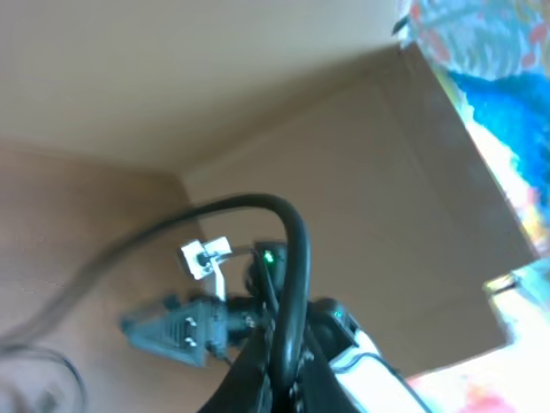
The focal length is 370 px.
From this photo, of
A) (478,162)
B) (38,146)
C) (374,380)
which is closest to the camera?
(374,380)

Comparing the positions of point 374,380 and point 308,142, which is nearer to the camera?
point 374,380

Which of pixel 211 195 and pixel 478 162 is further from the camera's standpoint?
pixel 211 195

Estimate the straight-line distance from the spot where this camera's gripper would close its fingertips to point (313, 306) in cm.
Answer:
37.6

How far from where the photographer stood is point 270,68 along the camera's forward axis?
2.605 feet

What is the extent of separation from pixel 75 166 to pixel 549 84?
2564 mm

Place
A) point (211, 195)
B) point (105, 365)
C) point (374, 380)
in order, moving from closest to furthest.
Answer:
point (374, 380), point (105, 365), point (211, 195)

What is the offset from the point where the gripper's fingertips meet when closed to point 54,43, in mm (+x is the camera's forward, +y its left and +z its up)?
(398, 292, 249)

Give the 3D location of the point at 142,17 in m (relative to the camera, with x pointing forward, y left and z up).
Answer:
(0.514, 0.182, 0.260)

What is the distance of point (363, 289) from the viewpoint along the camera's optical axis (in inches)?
39.10

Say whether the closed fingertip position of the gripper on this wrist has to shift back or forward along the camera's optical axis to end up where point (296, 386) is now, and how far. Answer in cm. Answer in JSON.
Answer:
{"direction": "back", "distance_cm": 2.5}

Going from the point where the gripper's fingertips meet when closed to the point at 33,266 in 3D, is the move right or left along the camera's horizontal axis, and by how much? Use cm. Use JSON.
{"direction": "left", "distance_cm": 37.5}

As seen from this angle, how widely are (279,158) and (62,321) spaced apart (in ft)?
2.220

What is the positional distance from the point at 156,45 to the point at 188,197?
607mm

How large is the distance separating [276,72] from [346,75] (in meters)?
0.257

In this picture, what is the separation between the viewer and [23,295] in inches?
21.53

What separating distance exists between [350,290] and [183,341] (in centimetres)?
69.2

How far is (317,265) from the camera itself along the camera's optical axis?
103.1 centimetres

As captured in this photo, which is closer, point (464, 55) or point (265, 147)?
point (265, 147)

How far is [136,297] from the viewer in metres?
0.755

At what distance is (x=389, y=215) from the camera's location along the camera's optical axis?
98.1 cm

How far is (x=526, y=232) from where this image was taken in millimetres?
881

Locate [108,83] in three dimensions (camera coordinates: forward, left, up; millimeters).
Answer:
(614, 273, 202)

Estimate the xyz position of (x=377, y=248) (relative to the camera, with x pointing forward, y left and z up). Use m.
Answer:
(0.987, -0.275, -0.112)

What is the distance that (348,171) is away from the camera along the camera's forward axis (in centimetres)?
101.4

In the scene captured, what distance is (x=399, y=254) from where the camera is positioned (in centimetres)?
97.0
